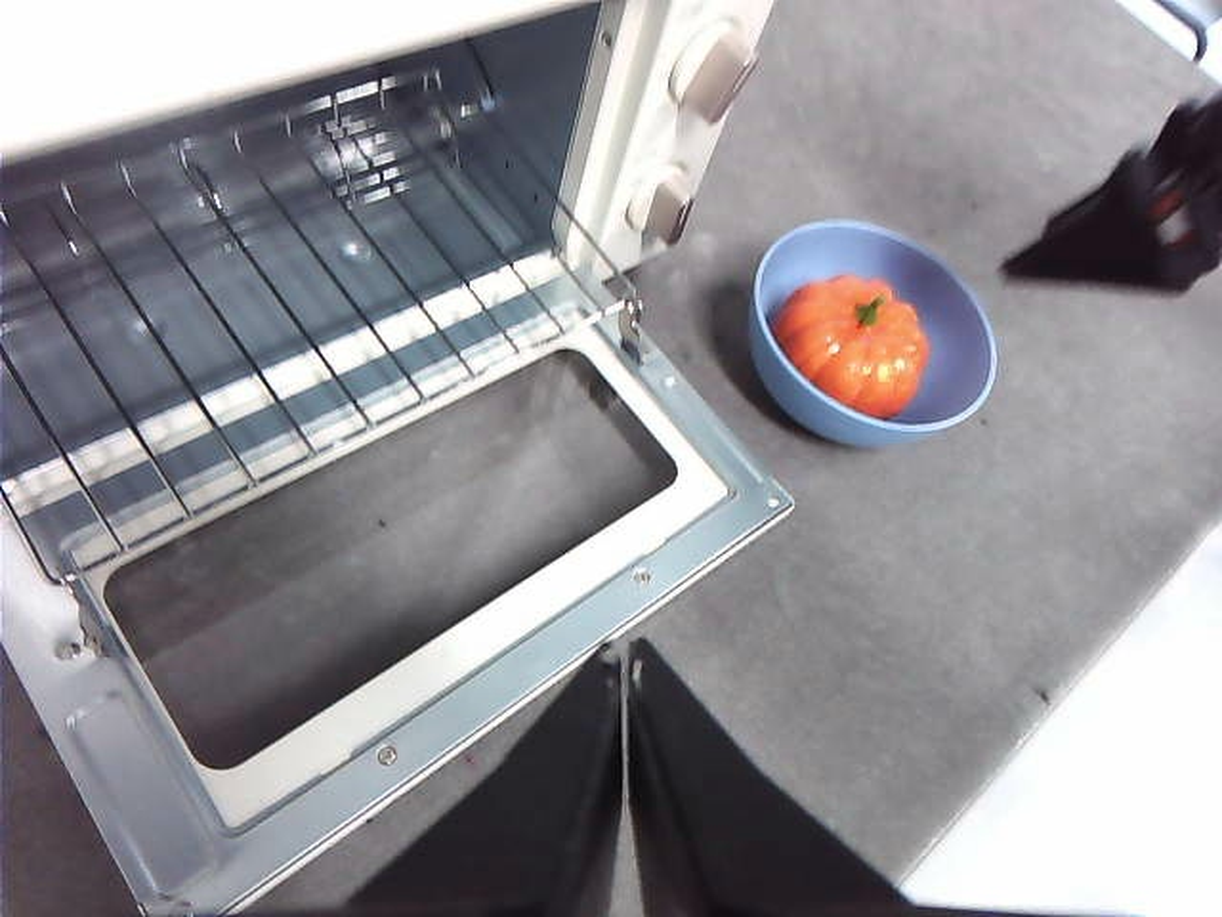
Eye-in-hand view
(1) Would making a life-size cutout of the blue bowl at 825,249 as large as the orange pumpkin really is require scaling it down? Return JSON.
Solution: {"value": "yes"}
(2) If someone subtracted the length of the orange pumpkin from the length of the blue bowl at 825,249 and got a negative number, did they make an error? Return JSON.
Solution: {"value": "yes"}
